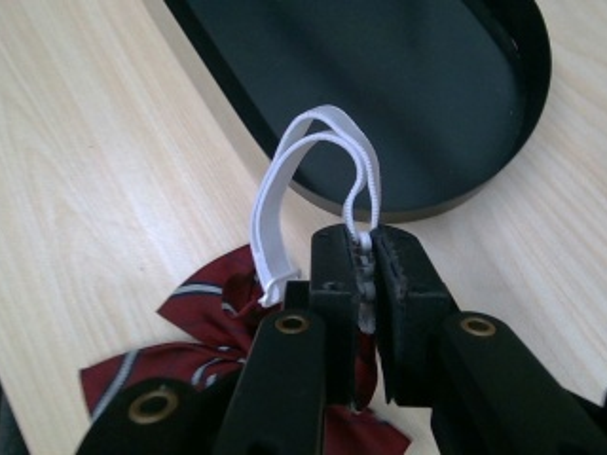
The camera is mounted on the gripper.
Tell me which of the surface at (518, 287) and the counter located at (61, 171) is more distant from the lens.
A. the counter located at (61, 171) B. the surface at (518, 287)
A. the counter located at (61, 171)
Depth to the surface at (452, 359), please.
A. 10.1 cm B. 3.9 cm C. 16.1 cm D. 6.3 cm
D. 6.3 cm
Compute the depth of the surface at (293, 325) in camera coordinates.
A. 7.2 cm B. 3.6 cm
A. 7.2 cm
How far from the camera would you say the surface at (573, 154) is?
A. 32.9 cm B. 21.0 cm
B. 21.0 cm
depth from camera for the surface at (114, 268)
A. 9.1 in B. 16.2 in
A. 9.1 in
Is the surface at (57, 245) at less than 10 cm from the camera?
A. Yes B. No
B. No
